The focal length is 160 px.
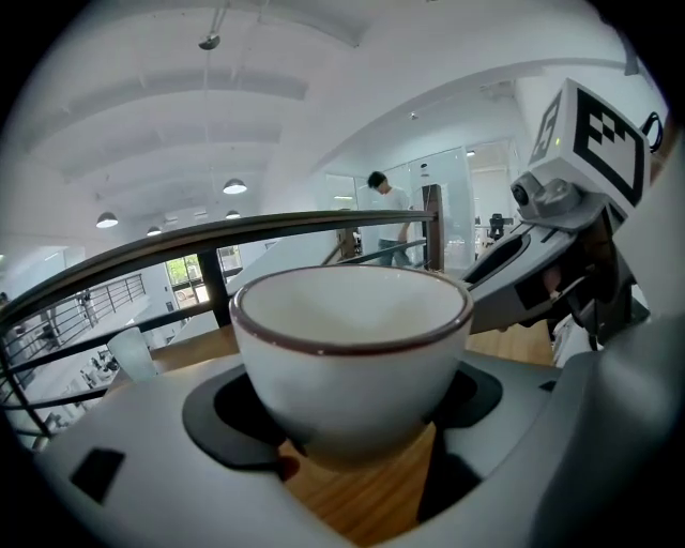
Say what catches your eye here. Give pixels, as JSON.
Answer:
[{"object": "cup", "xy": [353, 343]}]

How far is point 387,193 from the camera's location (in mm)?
1539

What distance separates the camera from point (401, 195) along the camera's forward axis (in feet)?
4.806
